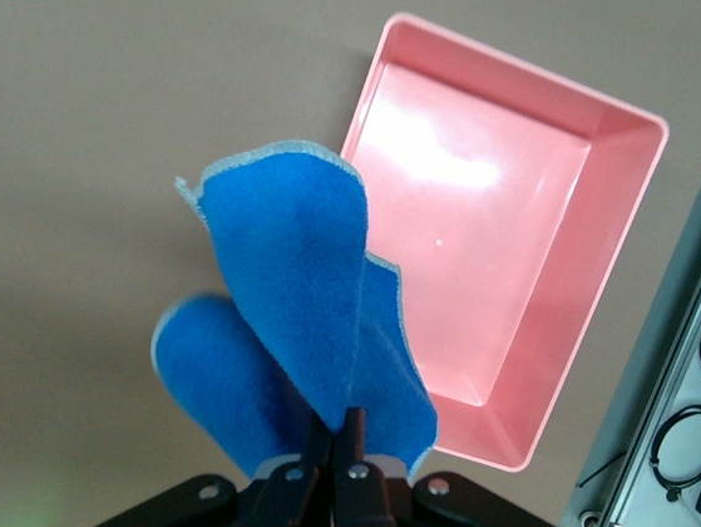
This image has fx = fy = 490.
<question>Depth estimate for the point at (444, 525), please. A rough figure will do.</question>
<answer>about 102 millimetres</answer>
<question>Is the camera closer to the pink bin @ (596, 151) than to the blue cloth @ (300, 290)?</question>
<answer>no</answer>
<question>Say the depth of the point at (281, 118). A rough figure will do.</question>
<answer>about 459 millimetres</answer>
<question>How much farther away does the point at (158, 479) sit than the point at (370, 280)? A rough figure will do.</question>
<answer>about 316 millimetres</answer>
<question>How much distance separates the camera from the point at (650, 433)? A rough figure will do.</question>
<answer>about 1242 millimetres</answer>
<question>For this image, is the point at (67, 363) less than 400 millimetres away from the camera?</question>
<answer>no</answer>
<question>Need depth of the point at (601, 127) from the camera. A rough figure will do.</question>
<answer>about 423 millimetres</answer>
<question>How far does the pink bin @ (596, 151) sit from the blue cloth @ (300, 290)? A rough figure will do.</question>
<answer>about 414 millimetres</answer>
